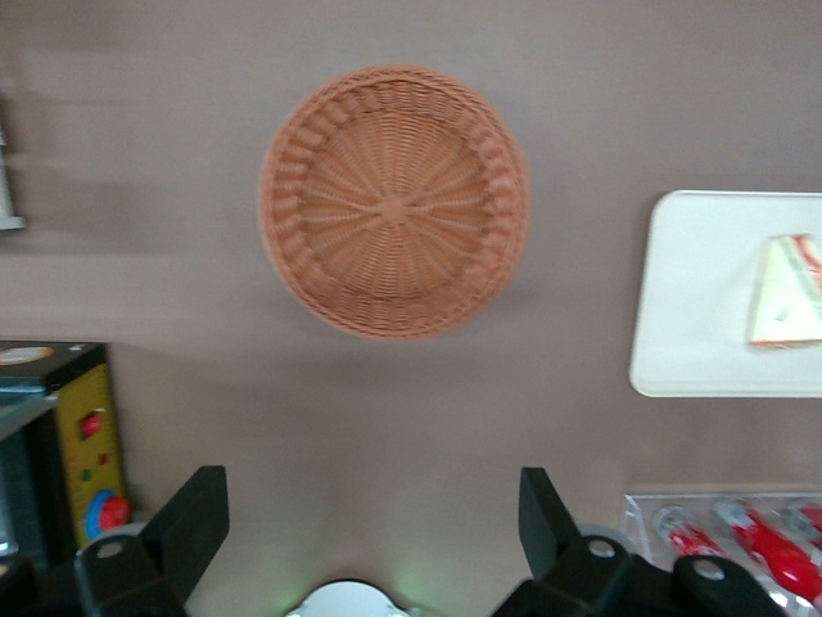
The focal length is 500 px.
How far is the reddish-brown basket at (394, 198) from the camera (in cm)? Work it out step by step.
Real span ≈ 28.9 cm
Edges: (298, 107), (490, 298)
Apparent span = √((490 − 298)² + (298 − 107)²) = 271 px
Distance = focal length × real span ÷ apparent span = 500 × 28.9 ÷ 271 = 53.3 cm
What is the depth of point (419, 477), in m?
0.690
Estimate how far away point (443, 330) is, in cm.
57.8
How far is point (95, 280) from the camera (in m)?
0.606
